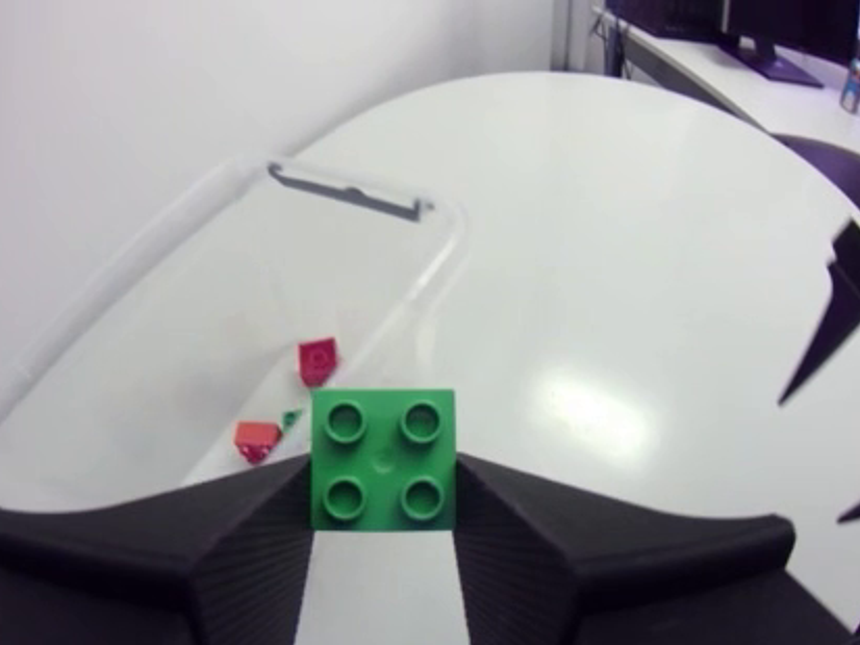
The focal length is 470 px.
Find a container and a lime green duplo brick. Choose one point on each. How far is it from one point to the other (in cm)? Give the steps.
Container: pixel (298, 252), depth: about 36.0 cm
Lime green duplo brick: pixel (386, 429), depth: about 10.1 cm
Offset in the image plane: about 10.9 cm
Depth offset = 36.0 - 10.1 = 25.9 cm
Straight-line distance = sqrt(offset in the image plane^2 + depth offset^2) = sqrt(10.9^2 + 25.9^2) = 28.1 cm
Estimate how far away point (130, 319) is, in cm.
27.3
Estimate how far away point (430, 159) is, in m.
0.58
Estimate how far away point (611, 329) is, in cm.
38.9
